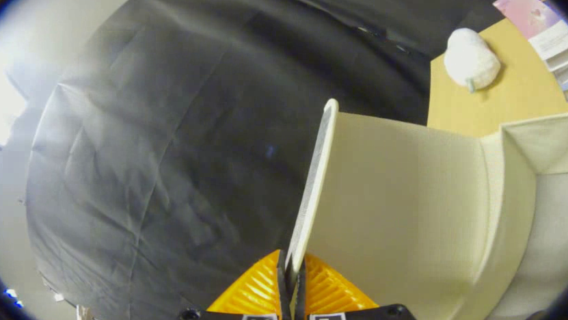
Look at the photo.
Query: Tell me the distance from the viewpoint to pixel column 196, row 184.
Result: That's 54.3 centimeters.
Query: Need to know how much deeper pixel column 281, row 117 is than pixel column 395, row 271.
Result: The gap is 43.7 centimeters.
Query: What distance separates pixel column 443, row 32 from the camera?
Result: It's 48.0 centimeters away.
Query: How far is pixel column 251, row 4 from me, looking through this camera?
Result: 60.6 centimeters, roughly.
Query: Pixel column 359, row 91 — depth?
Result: About 61.3 centimeters from the camera.
